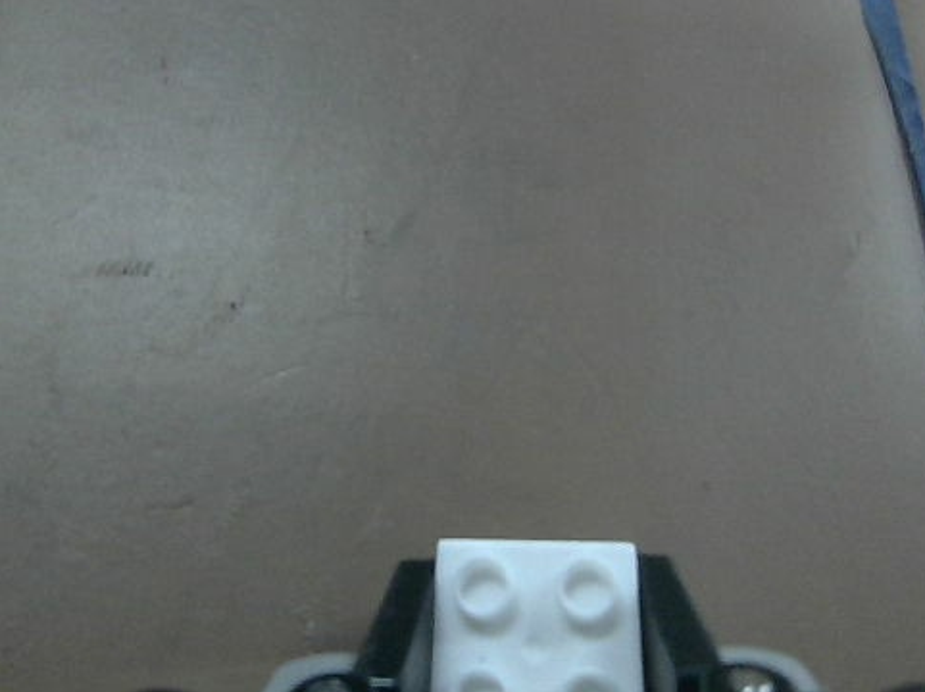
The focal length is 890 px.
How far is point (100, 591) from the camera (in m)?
0.16
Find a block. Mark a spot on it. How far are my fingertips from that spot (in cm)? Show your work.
Where the fingertips would meet: at (529, 614), depth ≈ 16.0 cm
Block: at (539, 667), depth ≈ 13.3 cm
Forward = object depth - fingertip depth = 13.3 - 16.0 = -2.7 cm
Right of the fingertips ≈ -0.1 cm
Down from the fingertips ≈ -0.2 cm
Straight-line distance = sqrt(forward^2 + right^2 + down^2) = sqrt((-2.7)^2 + (-0.1)^2 + (-0.2)^2) = 2.7 cm
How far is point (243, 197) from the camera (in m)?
0.20
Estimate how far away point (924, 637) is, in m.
0.17
